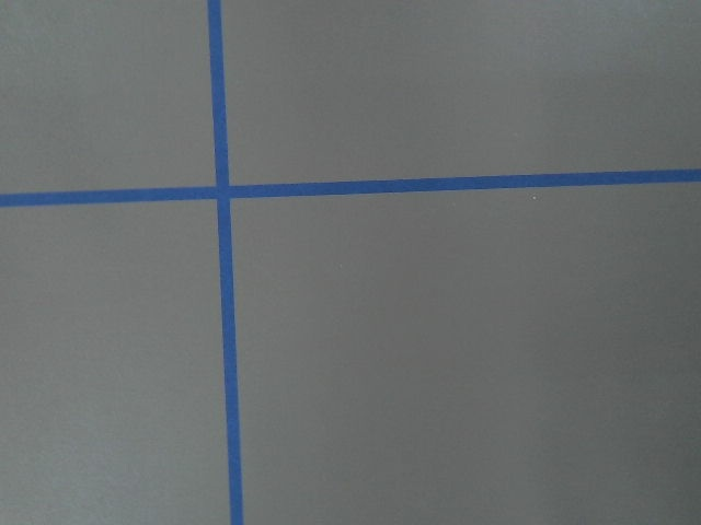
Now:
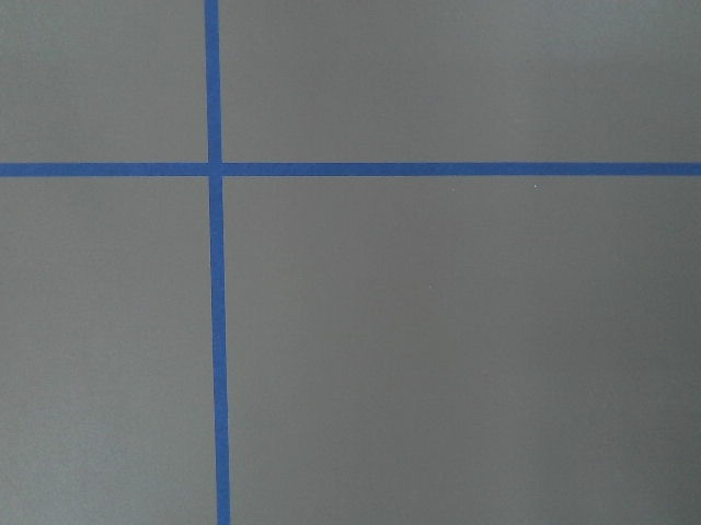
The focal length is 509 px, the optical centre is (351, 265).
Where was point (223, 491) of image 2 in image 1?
[237, 504]
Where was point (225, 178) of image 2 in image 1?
[232, 200]
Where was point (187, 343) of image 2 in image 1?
[199, 360]
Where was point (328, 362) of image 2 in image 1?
[335, 376]
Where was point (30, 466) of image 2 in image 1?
[50, 482]
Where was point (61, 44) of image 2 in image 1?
[75, 77]
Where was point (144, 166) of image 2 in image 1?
[154, 191]
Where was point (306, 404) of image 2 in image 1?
[315, 417]
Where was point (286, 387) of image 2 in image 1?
[295, 401]
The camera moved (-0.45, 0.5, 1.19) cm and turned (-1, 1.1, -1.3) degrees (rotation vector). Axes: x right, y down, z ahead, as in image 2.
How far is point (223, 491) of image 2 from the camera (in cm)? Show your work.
Same point in image 1: (237, 504)
Lens distortion: small
Without the rotation = (237, 504) rotated by (1, -1.1, 1.3) degrees = (222, 492)
Shift in x = 222 - 223 = -1 px, too small to triangulate
Estimated depth ≈ 38.6 cm
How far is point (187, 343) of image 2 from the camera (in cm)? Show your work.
Same point in image 1: (199, 360)
Lens distortion: small
Without the rotation = (199, 360) rotated by (1, -1.1, 1.3) degrees = (187, 348)
Shift in y = 348 - 343 = 5 px, too small to triangulate
Estimated depth ≈ 37.7 cm
